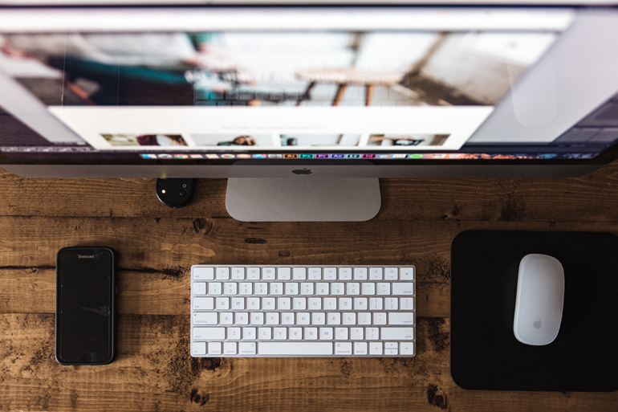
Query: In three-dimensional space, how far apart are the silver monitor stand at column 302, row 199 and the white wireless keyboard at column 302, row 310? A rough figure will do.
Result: 140 mm
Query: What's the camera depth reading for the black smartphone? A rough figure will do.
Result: 556 mm
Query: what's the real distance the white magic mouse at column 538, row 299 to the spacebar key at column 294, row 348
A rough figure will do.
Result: 306 mm
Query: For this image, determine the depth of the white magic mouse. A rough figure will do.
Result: 535 mm
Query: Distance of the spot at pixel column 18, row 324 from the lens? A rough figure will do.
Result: 568 mm
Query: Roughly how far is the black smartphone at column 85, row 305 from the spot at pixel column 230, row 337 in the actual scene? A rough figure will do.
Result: 190 mm
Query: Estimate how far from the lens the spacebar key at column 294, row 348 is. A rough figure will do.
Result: 547 mm
